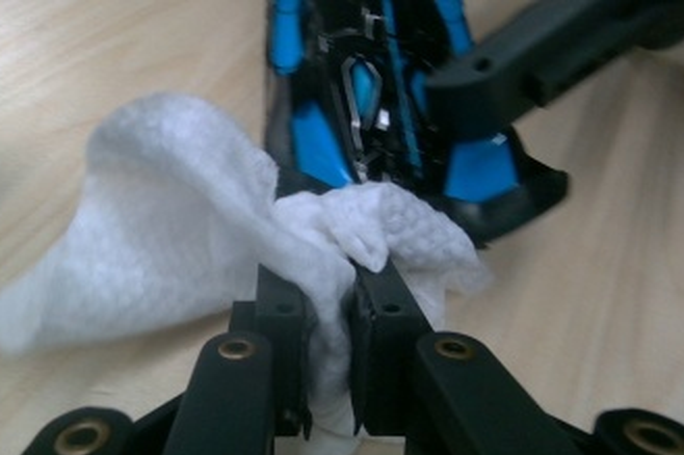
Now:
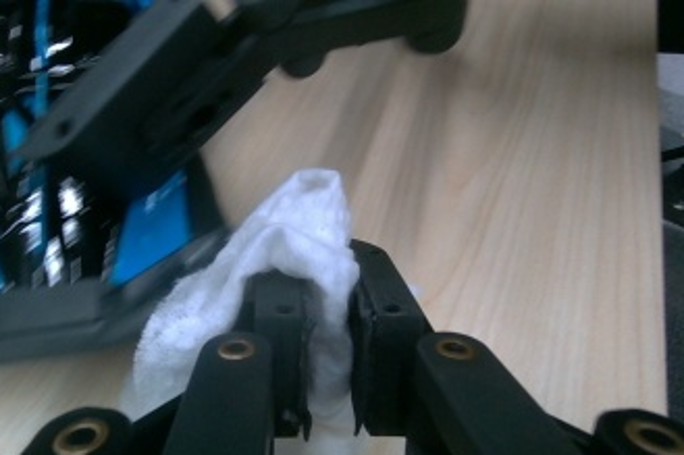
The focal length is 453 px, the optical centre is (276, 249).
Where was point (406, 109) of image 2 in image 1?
[646, 117]
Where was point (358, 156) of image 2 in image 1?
[601, 153]
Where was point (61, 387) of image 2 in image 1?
hidden
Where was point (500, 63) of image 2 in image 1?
out of view
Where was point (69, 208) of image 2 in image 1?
[413, 142]
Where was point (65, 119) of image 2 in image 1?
[475, 56]
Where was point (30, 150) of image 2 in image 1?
[437, 79]
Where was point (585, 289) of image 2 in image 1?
out of view
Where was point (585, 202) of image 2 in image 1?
out of view
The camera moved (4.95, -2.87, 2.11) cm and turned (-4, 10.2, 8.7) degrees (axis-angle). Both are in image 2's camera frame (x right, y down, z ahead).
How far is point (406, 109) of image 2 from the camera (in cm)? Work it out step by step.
Same point in image 1: (646, 117)
Lens distortion: small
With the camera's turn undone = (646, 117) rotated by (4, -10.2, -8.7) degrees = (512, 55)
Parallax in x = 512 − 406 = 106 px
Pixels from centre = 512 − 276 = 236 px
Depth = (focal length × move right − pixels from centre × move ahead) ÷ parallax = (453 × 4.95 − 236 × 2.11) ÷ 106 = (2242.35 − 497.96) ÷ 106 = 1744.39 ÷ 106 = 16.5 cm
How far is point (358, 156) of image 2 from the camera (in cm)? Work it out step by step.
Same point in image 1: (601, 153)
Lens distortion: small
With the camera's turn undone = (601, 153) rotated by (4, -10.2, -8.7) degrees = (478, 92)
Parallax in x = 478 − 358 = 120 px
Pixels from centre = 478 − 276 = 202 px
Depth = (focal length × move right − pixels from centre × move ahead) ÷ parallax = (453 × 4.95 − 202 × 2.11) ÷ 120 = (2242.35 − 426.22) ÷ 120 = 1816.13 ÷ 120 = 15.1 cm
